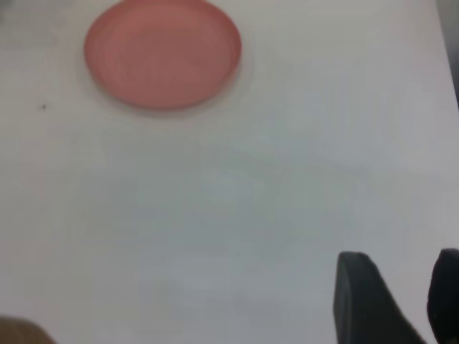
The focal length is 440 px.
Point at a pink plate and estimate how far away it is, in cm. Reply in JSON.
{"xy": [163, 51], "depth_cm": 58.2}
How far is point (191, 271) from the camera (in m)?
0.434
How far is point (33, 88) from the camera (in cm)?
54.6
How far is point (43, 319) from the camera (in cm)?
40.6
